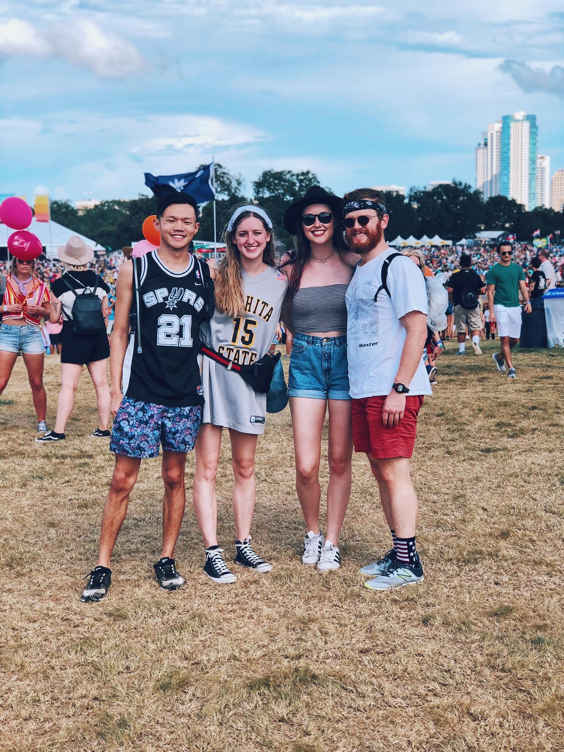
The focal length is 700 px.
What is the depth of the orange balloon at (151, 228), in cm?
544.5
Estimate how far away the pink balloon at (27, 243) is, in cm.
674.2
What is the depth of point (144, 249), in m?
5.102
